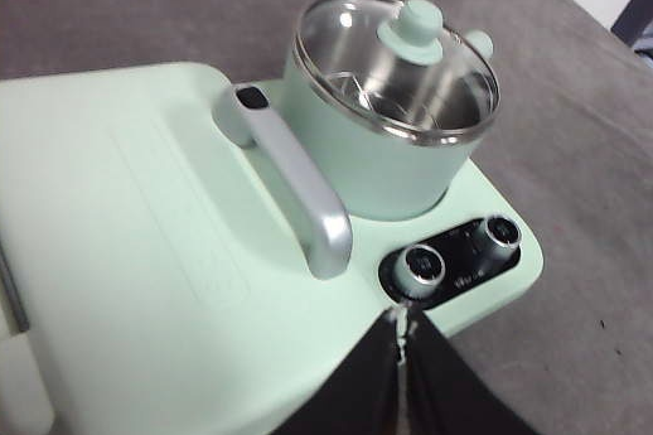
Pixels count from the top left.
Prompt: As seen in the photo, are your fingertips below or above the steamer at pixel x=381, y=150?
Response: Below.

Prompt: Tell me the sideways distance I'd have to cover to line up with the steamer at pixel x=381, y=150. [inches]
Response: 0.6 in to the left.

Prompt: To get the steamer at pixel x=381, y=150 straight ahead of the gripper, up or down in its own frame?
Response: Down.

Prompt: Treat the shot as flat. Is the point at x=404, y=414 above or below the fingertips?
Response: Below.

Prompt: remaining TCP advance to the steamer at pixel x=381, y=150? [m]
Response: 0.253 m.

